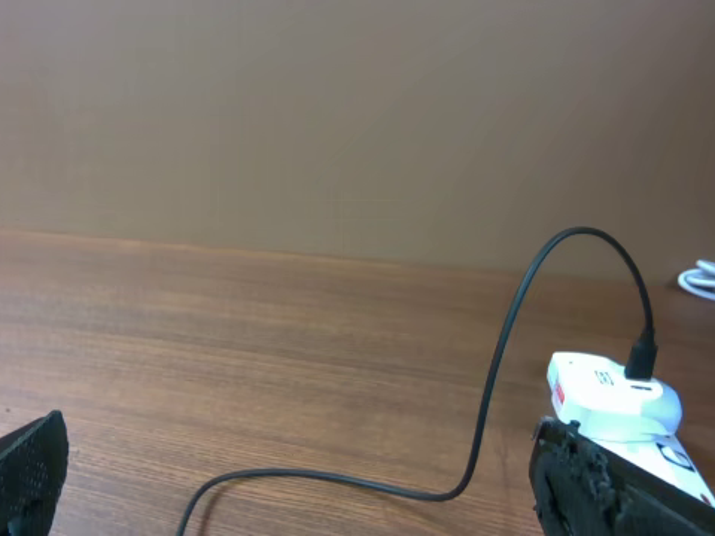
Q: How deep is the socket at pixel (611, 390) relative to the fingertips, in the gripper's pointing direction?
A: 177 mm
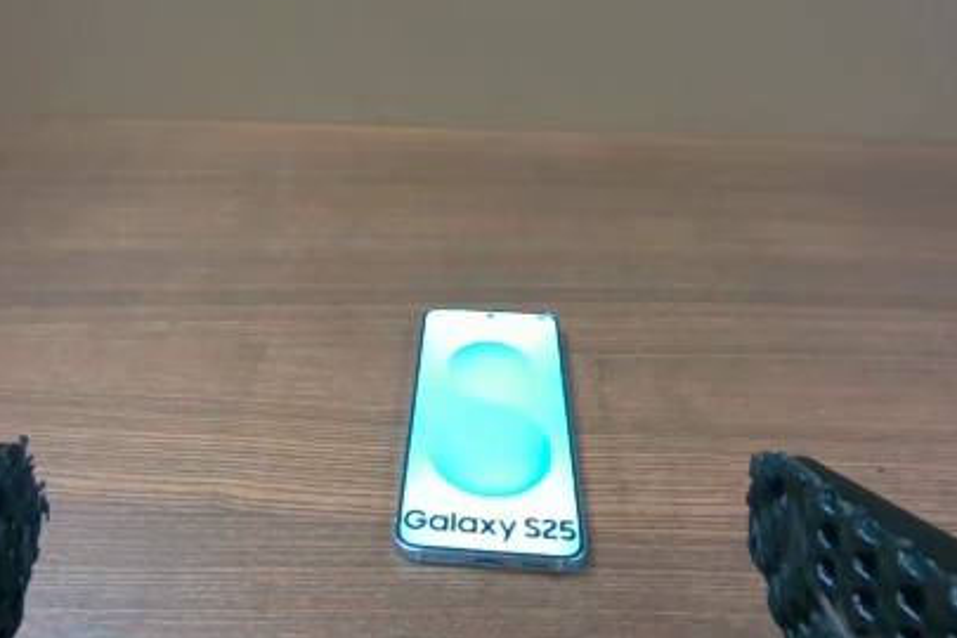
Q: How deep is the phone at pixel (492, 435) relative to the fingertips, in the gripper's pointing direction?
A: 180 mm
